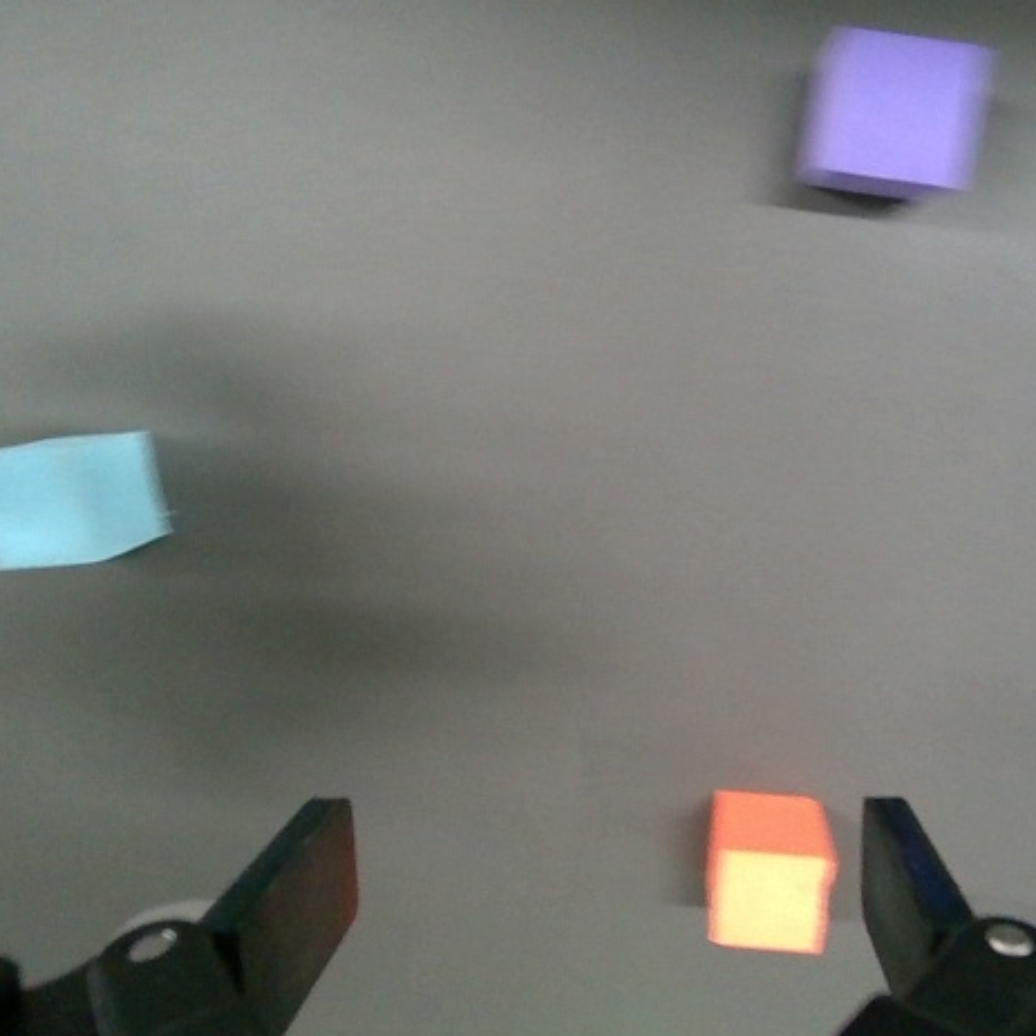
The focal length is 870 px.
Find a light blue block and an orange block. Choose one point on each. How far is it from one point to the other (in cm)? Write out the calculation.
Light blue block: at (57, 502), depth ≈ 43.9 cm
Orange block: at (768, 853), depth ≈ 48.8 cm
Difference across the image ≈ 42.0 cm
Depth difference = 48.8 - 43.9 = 4.9 cm
Total distance = √(difference across the image² + depth difference²) = √(42.0² + 4.9²) = 42.3 cm
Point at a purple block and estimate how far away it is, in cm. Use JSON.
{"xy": [898, 99], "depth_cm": 38.6}
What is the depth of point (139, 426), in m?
0.492
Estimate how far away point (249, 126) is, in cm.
45.0
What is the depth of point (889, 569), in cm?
49.9
